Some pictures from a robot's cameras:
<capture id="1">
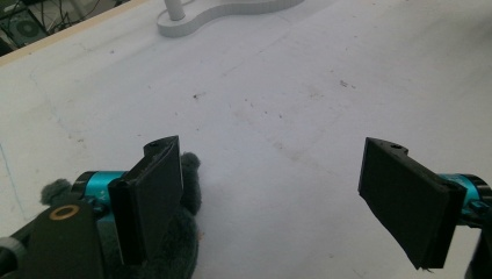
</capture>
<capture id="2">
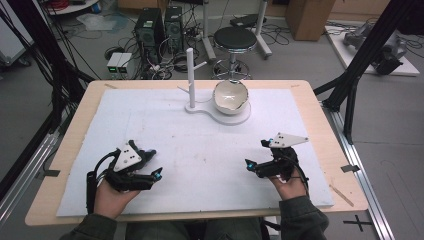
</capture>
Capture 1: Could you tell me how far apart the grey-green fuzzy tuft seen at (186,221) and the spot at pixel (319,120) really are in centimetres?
13.9 centimetres.
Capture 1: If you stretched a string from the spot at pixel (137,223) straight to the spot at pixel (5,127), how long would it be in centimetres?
28.6 centimetres.
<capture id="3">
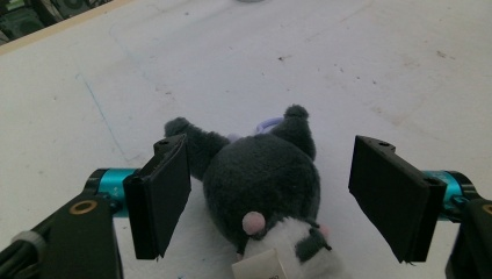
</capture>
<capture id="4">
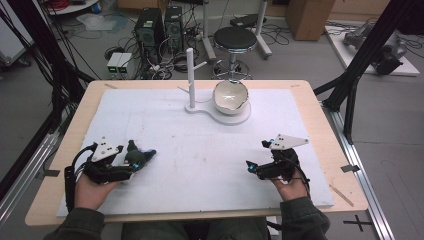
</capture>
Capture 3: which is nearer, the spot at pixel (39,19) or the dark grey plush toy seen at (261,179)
The dark grey plush toy seen at (261,179).
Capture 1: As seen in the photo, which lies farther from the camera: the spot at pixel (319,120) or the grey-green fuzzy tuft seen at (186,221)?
The spot at pixel (319,120).
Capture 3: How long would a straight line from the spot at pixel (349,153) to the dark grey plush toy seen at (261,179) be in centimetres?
9.2 centimetres.
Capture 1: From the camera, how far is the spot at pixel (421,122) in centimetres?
20.6 centimetres.
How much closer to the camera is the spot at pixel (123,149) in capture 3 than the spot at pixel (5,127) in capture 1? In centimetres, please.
5.0 centimetres.
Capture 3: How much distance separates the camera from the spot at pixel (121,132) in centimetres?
21.5 centimetres.
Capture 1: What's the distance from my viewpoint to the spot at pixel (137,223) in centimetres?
6.9 centimetres.
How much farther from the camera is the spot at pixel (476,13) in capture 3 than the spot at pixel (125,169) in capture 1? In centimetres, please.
5.1 centimetres.
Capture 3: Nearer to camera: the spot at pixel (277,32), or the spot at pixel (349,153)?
The spot at pixel (349,153).
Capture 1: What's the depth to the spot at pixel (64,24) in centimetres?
163.1 centimetres.
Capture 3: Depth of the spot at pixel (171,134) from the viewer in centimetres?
14.5 centimetres.
